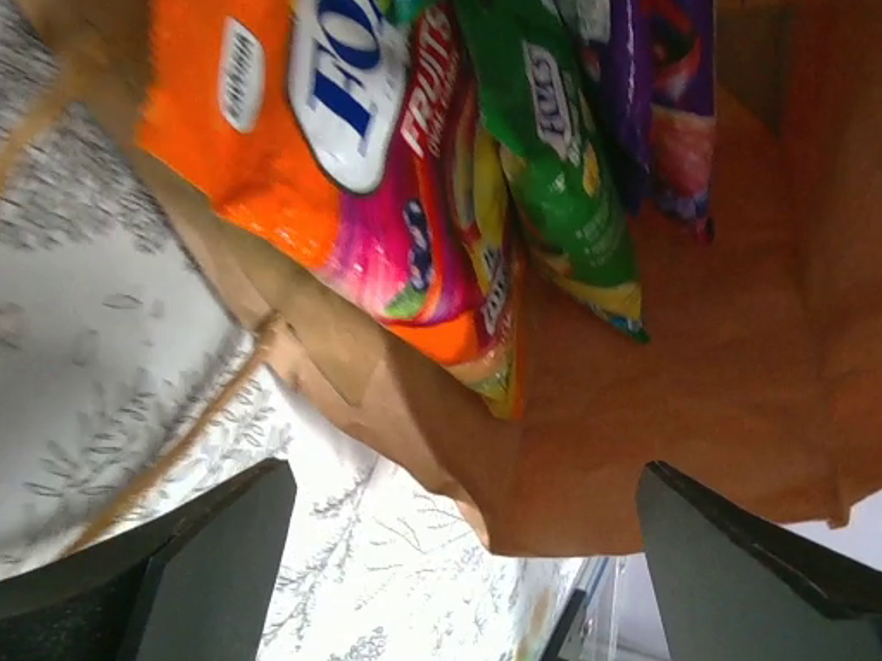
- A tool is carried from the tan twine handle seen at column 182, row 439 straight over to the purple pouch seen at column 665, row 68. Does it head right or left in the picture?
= right
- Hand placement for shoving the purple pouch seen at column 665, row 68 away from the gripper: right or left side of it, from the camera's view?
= left
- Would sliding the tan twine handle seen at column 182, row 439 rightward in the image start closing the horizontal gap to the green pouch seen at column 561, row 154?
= yes
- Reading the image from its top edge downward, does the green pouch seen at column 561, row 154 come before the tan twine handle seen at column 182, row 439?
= yes
